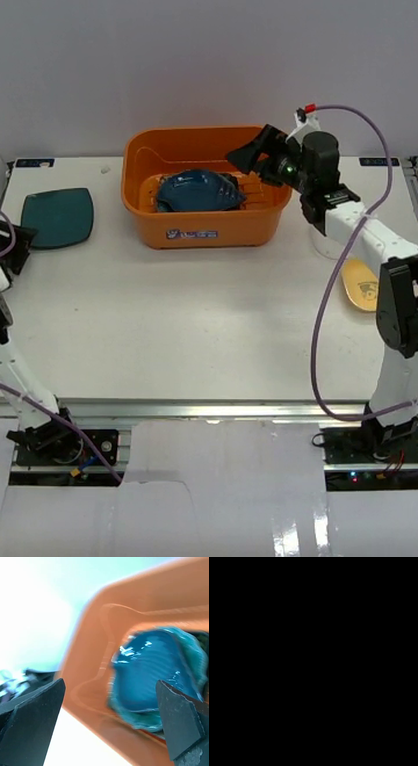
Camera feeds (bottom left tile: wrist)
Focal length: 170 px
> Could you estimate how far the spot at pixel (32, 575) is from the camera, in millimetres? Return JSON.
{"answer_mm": 658}
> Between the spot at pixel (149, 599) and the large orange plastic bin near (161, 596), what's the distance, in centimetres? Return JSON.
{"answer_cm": 2.9}
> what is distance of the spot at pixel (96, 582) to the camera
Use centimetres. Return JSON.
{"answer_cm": 53.2}
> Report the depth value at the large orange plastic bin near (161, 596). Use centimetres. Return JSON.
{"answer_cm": 31.7}
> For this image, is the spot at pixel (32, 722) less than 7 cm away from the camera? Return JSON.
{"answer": false}
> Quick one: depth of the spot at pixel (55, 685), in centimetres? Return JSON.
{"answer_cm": 13.1}
